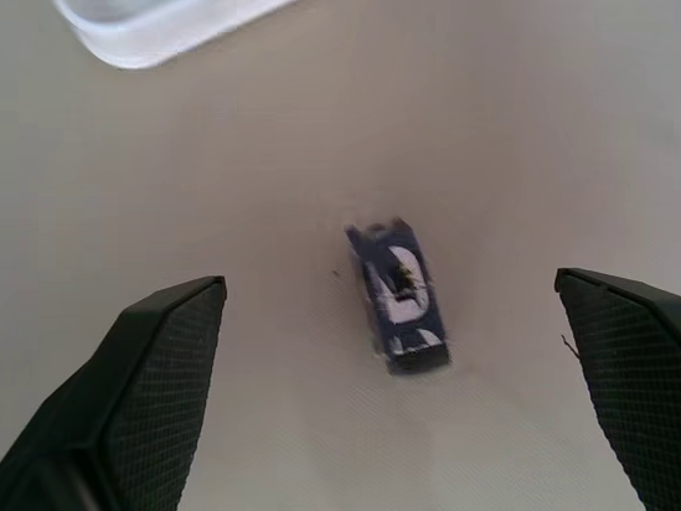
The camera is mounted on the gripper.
Checking: how far is point (619, 283) from point (158, 313)? [mm]

77mm

Checking: how far is point (102, 58) from point (247, 48)? [mm]

42mm

Checking: how far is point (416, 235) from point (629, 342)? [mm]

55mm

